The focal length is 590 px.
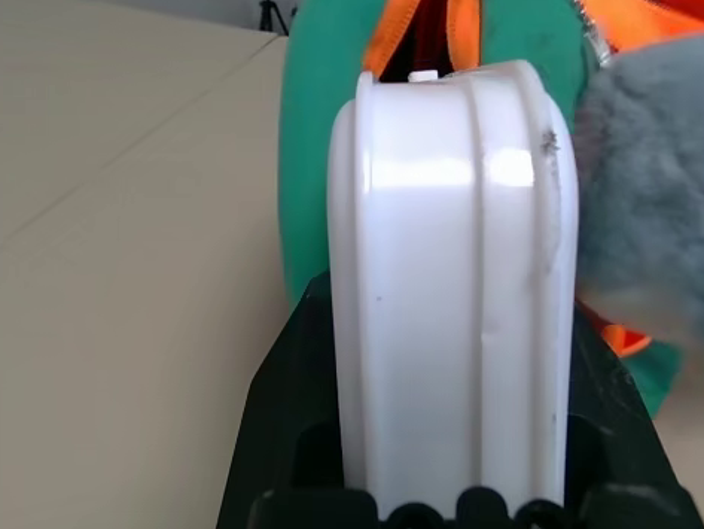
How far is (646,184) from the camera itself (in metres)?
0.13

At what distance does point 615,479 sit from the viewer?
6.8 centimetres

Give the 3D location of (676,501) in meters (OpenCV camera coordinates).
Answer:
(0.035, 0.026, 0.062)

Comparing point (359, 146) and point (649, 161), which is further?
point (649, 161)

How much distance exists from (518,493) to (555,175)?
0.04 metres

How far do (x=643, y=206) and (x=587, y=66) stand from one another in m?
0.05

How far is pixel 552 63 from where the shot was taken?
149mm

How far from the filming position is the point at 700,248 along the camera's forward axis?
116 millimetres

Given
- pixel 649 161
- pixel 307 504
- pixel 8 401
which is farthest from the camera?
pixel 8 401

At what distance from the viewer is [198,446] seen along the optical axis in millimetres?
307

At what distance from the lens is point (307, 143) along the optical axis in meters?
0.16

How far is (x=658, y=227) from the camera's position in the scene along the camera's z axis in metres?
0.12

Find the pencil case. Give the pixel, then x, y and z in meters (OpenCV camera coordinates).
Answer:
[453,268], at (0.012, 0.001, 0.071)

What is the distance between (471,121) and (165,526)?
26.7cm

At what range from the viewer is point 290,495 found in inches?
2.64

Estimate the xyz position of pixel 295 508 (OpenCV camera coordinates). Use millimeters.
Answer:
(-6, 27, 66)

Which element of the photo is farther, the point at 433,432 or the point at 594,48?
the point at 594,48

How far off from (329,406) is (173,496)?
0.788 ft
